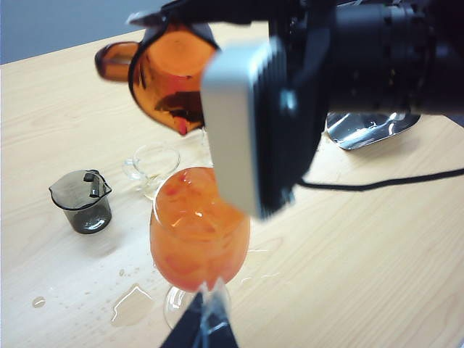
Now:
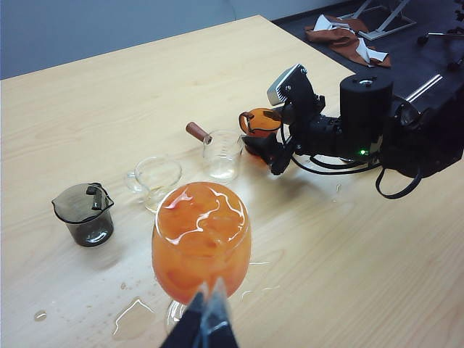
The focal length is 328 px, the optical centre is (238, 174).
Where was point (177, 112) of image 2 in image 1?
hidden
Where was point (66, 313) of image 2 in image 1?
[64, 300]
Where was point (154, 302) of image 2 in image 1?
[152, 289]
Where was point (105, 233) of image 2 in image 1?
[103, 221]
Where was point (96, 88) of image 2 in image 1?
[93, 74]
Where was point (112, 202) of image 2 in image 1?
[109, 189]
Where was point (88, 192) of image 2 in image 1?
[85, 179]
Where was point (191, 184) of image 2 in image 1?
[189, 169]
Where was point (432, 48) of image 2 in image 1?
hidden
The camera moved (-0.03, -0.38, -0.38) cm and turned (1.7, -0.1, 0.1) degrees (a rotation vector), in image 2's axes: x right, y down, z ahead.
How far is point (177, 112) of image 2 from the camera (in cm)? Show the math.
Same point in image 1: hidden, so can't triangulate
Depth ≈ 61.6 cm
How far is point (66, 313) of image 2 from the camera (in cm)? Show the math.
Same point in image 1: (64, 300)
Lens distortion: small
Corrected for the turn = (64, 300) rotated by (-1.7, 0.1, -0.1) degrees = (63, 311)
Parallax in x = 63 - 66 = -3 px, too small to triangulate
Depth ≈ 36.3 cm
